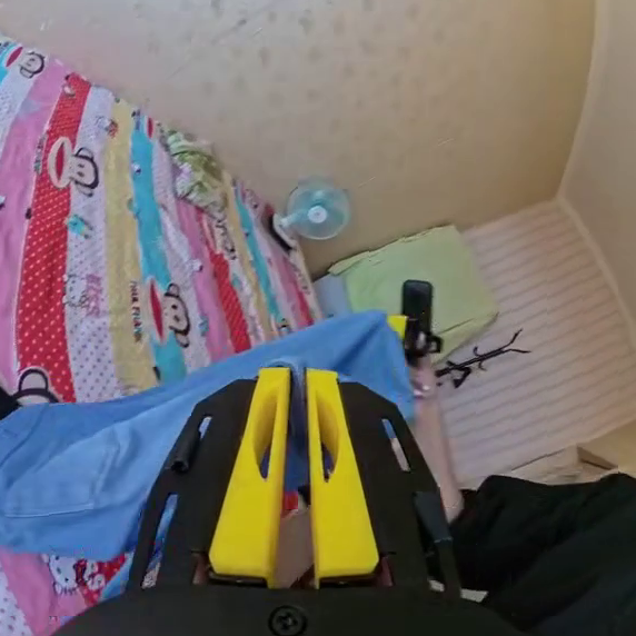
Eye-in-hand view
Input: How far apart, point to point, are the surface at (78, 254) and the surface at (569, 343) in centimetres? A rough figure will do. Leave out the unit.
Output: 365
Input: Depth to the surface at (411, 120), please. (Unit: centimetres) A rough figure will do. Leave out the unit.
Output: 177
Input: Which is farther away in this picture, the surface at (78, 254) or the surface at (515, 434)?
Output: surface at (515, 434)
